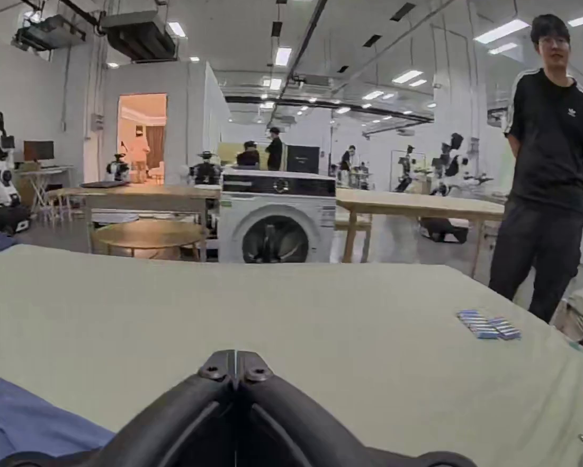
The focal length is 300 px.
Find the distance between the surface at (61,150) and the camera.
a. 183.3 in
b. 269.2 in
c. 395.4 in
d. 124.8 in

a.

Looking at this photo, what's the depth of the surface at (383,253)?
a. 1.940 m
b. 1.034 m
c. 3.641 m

c.

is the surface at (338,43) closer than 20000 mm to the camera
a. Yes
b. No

a.

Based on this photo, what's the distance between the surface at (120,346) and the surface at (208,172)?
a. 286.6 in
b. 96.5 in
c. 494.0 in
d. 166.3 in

b.

